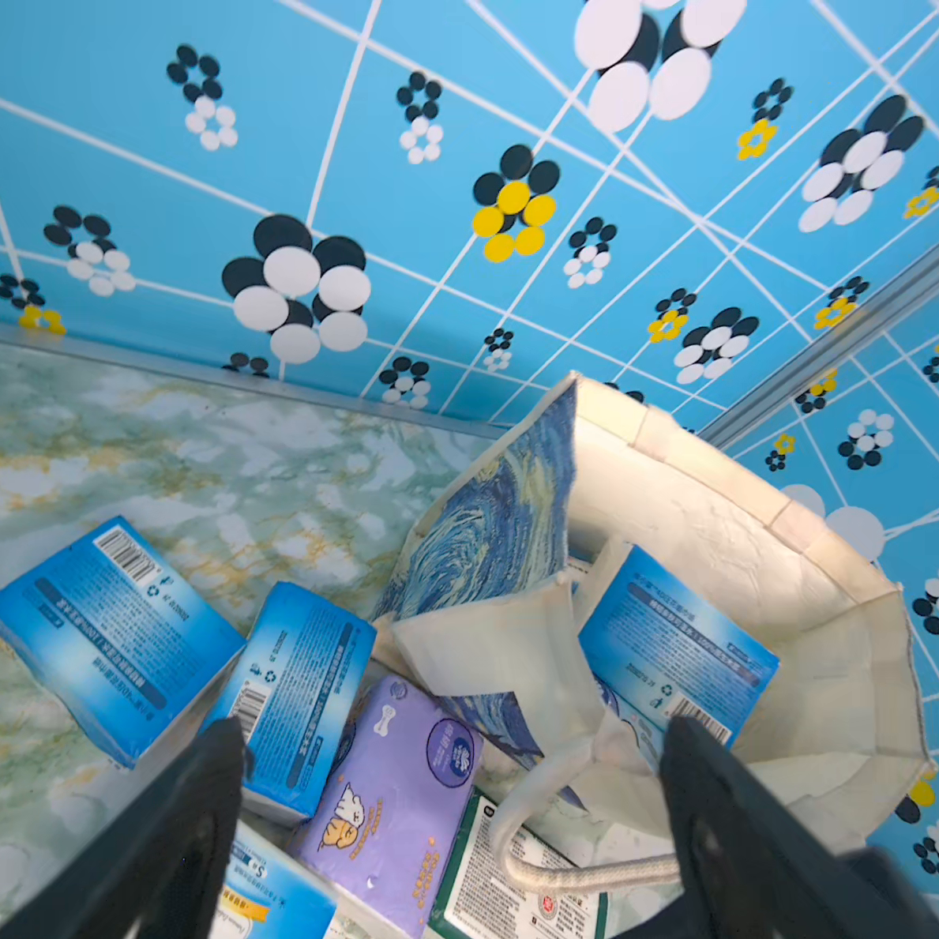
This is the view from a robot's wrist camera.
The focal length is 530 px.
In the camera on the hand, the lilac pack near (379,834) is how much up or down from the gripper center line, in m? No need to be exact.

down by 0.31 meters

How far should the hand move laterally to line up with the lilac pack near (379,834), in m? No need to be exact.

left by 0.04 meters

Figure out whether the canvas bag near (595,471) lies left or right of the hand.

right

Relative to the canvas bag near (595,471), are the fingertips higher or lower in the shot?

lower

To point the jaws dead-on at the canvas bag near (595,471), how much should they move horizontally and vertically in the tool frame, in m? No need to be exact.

right by 0.12 meters and down by 0.12 meters

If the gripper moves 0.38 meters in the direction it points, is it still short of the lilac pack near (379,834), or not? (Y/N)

N

